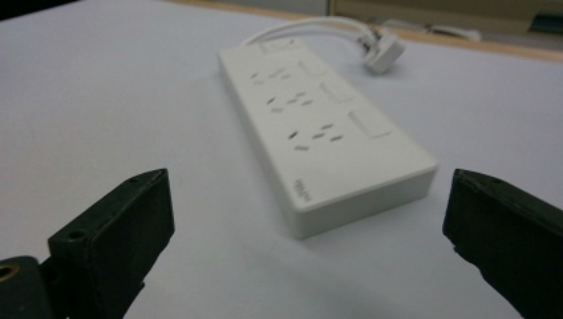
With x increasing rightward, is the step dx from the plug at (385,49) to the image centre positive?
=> no
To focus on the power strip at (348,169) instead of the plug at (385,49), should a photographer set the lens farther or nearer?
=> nearer
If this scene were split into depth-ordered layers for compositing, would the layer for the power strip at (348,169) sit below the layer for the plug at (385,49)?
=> no
